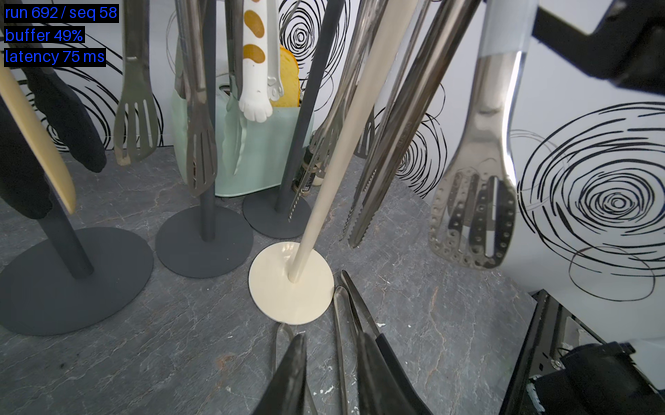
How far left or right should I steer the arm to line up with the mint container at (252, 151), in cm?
About 13.6 centimetres left.
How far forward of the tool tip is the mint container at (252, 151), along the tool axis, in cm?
34.5 centimetres or so.
